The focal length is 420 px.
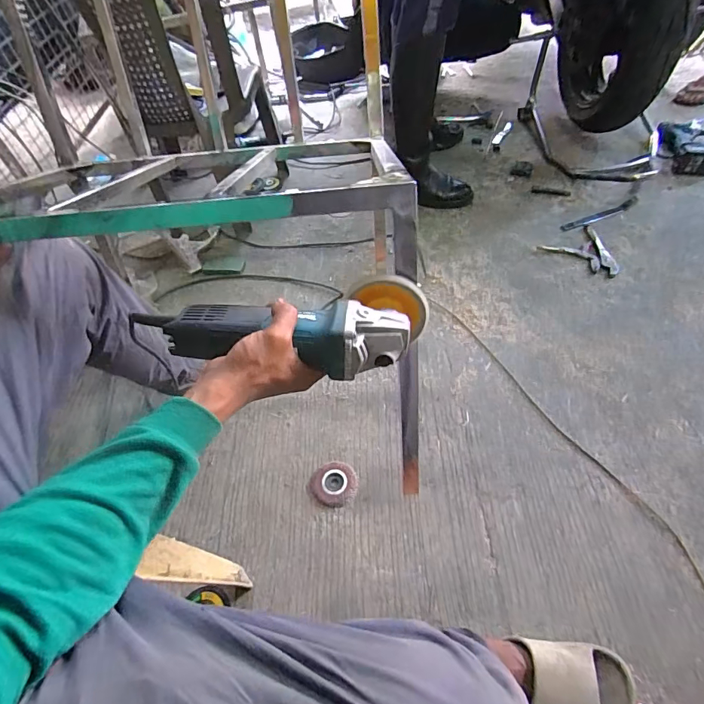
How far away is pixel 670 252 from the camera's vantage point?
123.5 centimetres

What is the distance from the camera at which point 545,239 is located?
4.303 ft

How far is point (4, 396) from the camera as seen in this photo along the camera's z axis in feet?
1.396

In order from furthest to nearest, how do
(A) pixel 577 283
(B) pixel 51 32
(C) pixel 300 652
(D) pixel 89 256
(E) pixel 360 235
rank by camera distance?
1. (B) pixel 51 32
2. (E) pixel 360 235
3. (A) pixel 577 283
4. (D) pixel 89 256
5. (C) pixel 300 652

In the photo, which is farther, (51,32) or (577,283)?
(51,32)

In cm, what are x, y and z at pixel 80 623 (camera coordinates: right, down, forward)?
(-17.8, 17.8, 27.6)

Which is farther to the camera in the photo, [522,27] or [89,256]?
[522,27]

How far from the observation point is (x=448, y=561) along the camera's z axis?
30.25 inches

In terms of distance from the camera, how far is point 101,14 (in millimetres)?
946

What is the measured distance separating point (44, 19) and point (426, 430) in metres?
2.033

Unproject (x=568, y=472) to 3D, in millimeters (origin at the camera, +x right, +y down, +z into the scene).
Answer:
(437, 244, 851)

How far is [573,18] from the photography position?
1.560m

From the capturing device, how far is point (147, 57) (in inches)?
41.21

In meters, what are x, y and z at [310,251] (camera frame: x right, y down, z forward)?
(-0.133, -0.321, 1.344)

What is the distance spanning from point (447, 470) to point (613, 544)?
31.6cm

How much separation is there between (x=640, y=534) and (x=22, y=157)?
1.981m

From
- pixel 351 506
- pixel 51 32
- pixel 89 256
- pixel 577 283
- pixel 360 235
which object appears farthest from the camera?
pixel 51 32

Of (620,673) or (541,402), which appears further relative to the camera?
(541,402)

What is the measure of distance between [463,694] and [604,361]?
0.964 m

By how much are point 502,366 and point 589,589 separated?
0.475 m

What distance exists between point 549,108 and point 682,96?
0.548 meters

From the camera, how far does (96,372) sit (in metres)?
1.054

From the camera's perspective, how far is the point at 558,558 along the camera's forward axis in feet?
2.495
